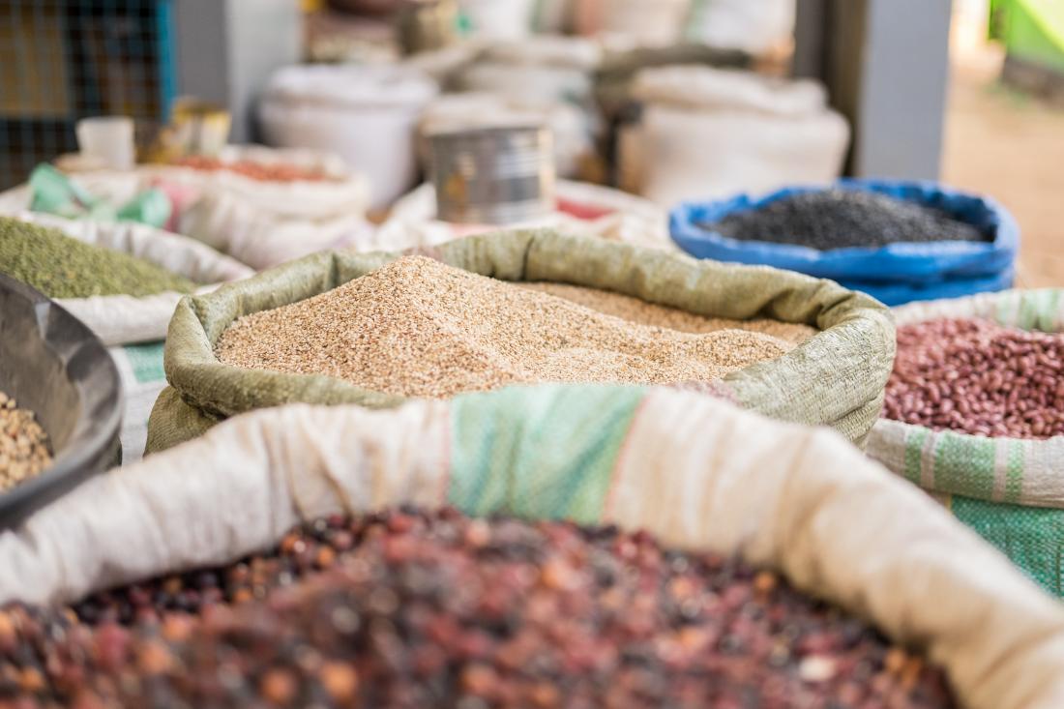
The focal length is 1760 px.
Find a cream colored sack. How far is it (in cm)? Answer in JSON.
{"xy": [147, 248], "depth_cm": 200.8}
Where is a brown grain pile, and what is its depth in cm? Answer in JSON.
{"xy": [471, 338], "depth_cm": 144.5}
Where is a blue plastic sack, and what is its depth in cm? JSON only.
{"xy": [864, 260], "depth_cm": 188.0}
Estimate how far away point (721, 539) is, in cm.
122.4
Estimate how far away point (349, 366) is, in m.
1.426
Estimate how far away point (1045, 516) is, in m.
1.544
